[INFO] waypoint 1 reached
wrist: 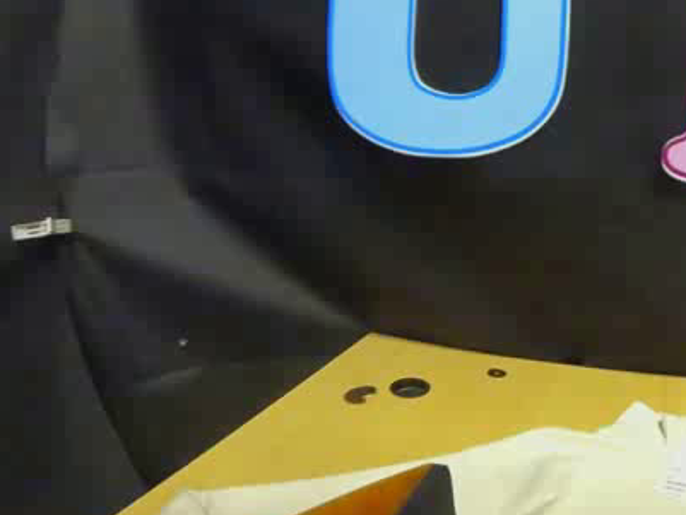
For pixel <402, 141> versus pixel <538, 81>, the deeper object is pixel <402, 141>.
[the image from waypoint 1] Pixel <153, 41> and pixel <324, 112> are 34.6 cm apart.
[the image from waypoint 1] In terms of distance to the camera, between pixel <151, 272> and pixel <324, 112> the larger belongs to pixel <151, 272>.
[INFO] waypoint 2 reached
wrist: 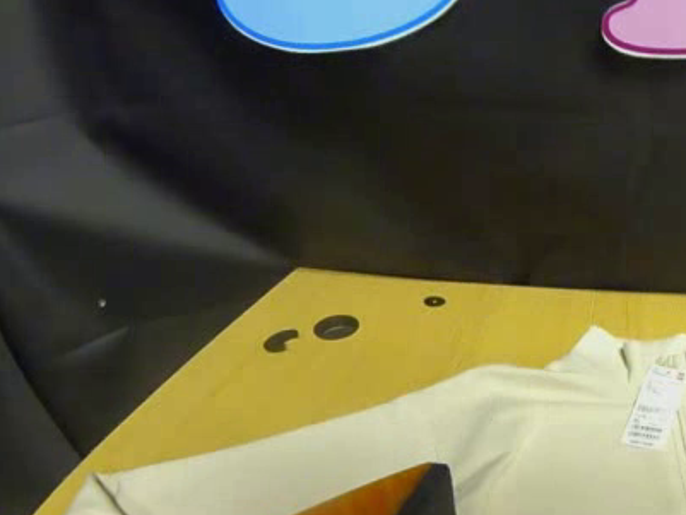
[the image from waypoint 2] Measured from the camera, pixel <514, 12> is 42.4 cm away.
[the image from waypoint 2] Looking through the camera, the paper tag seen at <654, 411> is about 39.1 cm away.
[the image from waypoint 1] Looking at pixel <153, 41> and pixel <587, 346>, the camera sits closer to pixel <587, 346>.
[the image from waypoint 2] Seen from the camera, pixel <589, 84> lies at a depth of 43.3 cm.
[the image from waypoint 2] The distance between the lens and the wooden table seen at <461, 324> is 59.2 cm.
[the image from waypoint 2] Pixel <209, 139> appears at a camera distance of 67.6 cm.
